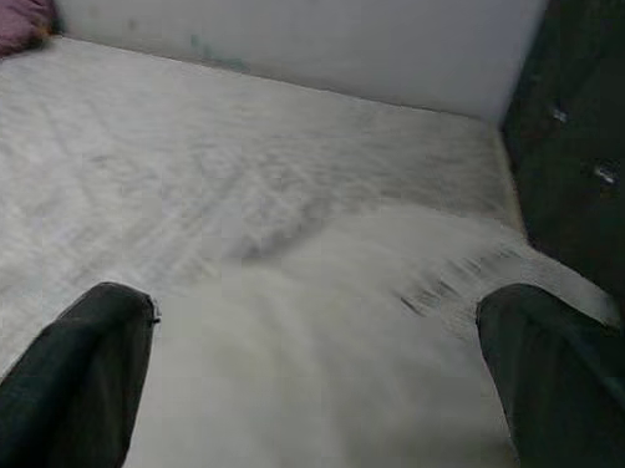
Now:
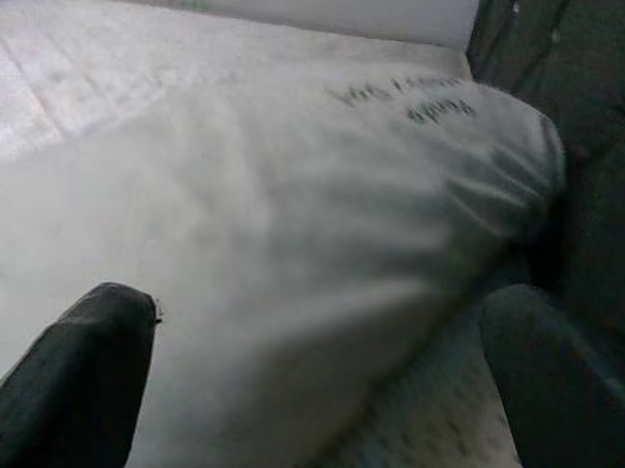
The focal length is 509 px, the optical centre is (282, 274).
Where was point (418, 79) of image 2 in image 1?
[480, 263]
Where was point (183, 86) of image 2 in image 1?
[224, 173]
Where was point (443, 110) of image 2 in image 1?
hidden
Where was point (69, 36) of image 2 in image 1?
[110, 105]
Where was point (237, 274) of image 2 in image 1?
out of view
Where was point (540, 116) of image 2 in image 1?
[598, 296]
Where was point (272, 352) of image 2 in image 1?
out of view
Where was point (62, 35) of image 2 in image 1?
[104, 103]
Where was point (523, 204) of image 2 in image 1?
hidden
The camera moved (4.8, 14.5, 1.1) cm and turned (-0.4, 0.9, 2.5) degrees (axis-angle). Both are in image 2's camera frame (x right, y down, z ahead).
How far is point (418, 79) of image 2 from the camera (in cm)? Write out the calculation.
Match in image 1: (480, 263)
Lens distortion: small
Corrected for the turn = (480, 263) rotated by (0.4, -0.9, -2.5) degrees = (470, 251)
Shift in y = 251 - 79 = 172 px
Pixels from centre = 251 - 274 = -23 px
Depth = (focal length · move down - pixels from centre · move ahead) / shift = (509 · 14.5 - (-23) · 1.1) / 172 = (7380.5 - (-25.3)) / 172 = 7405.8 / 172 = 43.1 cm
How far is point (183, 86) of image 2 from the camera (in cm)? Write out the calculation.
Match in image 1: (224, 173)
Lens distortion: small
Corrected for the turn = (224, 173) rotated by (0.4, -0.9, -2.5) degrees = (211, 172)
Shift in y = 172 - 86 = 86 px
Pixels from centre = 172 - 274 = -102 px
Depth = (focal length · move down - pixels from centre · move ahead) / shift = (509 · 14.5 - (-102) · 1.1) / 86 = (7380.5 - (-112.2)) / 86 = 7492.7 / 86 = 87.1 cm
